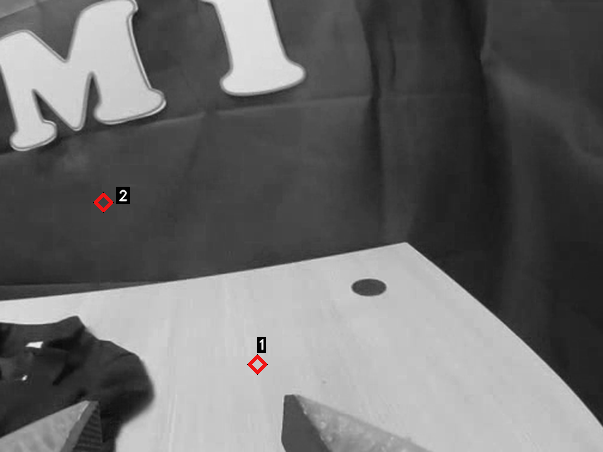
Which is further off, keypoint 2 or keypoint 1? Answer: keypoint 2
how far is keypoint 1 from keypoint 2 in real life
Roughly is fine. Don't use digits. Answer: twenty-two inches
